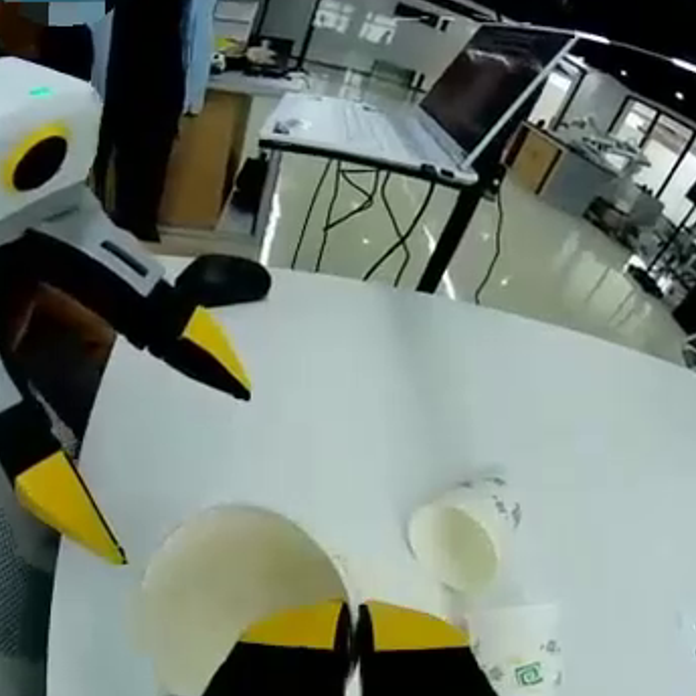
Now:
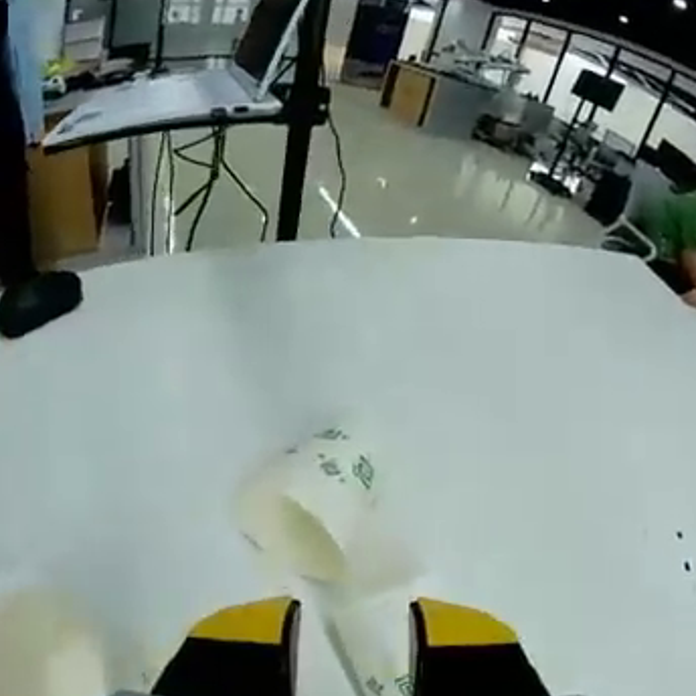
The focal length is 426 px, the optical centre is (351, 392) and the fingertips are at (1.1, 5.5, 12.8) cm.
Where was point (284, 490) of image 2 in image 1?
[468, 514]
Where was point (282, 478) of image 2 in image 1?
[468, 506]
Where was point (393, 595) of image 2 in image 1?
[504, 612]
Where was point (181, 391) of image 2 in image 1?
[362, 409]
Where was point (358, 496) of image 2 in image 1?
[509, 533]
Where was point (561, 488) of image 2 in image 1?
[626, 565]
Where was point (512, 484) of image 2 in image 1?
[595, 552]
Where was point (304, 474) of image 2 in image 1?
[480, 506]
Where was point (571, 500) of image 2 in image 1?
[631, 576]
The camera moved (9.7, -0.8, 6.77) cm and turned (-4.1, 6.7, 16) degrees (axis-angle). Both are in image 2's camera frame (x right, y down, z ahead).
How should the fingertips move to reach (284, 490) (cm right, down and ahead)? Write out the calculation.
Same point in image 1: (468, 514)
Lens distortion: too large to triangulate
Depth by eye ≈ 20.7 cm
Right of the camera = (x − centre x) × depth ÷ focal length = (284 − 351) × 20.7 ÷ 426 = -3.3 cm
Down from the camera = (y − centre y) × depth ÷ focal length = (490 − 392) × 20.7 ÷ 426 = 4.8 cm
Offset = (right, down, depth) − fingertips = (-3.3, 4.8, 20.7) − (1.1, 5.5, 12.8) = (-4.4, -0.7, 7.9) cm
Would closing now pinch that exact spot? no
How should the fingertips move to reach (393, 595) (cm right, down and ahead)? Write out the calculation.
Same point in image 1: (504, 612)
Lens distortion: too large to triangulate
Depth by eye ≈ 17.9 cm
Right of the camera ≈ 1.9 cm
Down from the camera ≈ 9.4 cm
Offset = (right, down, depth) − fingertips = (1.9, 9.4, 17.9) − (1.1, 5.5, 12.8) = (0.8, 3.9, 5.1) cm
Would closing now pinch that exact spot? no
